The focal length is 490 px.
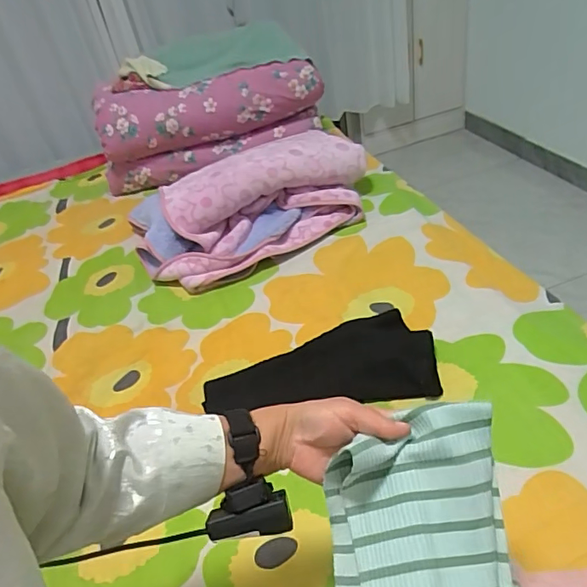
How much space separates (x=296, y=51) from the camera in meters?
1.31

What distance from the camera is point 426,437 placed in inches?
16.55

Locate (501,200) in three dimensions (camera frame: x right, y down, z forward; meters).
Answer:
(0.818, -0.366, 1.925)

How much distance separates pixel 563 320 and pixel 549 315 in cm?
2.1

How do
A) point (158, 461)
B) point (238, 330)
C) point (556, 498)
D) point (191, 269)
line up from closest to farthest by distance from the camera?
point (158, 461) < point (556, 498) < point (238, 330) < point (191, 269)

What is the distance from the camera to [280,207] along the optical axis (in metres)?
1.14

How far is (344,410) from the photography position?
17.04 inches

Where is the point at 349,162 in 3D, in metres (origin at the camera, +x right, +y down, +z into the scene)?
(0.129, -0.304, 1.131)

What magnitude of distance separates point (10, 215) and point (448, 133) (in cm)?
190.5

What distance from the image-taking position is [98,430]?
0.38 meters

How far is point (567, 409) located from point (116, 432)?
1.914 ft

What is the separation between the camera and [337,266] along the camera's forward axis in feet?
3.30

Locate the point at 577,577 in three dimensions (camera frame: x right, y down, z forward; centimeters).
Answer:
(28.7, 28.7, 49.6)

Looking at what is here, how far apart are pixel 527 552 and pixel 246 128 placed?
1.19 m

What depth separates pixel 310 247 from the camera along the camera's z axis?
1.08 m

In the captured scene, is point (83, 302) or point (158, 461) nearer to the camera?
point (158, 461)

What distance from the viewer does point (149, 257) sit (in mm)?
1087

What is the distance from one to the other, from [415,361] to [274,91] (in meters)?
0.89

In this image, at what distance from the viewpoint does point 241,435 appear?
427 millimetres

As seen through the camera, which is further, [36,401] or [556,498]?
[556,498]

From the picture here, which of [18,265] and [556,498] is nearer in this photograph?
[556,498]

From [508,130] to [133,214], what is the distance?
1.73 m

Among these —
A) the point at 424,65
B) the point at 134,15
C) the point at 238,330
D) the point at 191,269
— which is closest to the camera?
the point at 238,330
